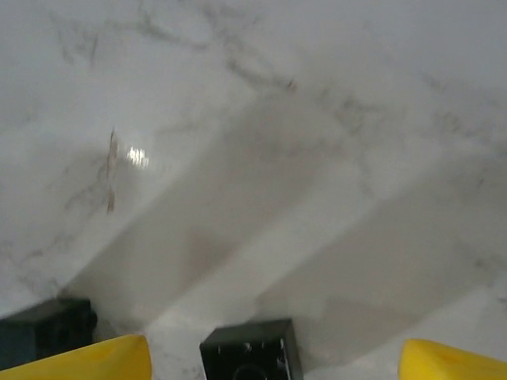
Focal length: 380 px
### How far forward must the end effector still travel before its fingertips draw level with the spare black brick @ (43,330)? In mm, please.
Roughly 38mm.

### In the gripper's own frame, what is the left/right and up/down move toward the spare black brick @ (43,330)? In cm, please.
Left by 9cm and down by 3cm.

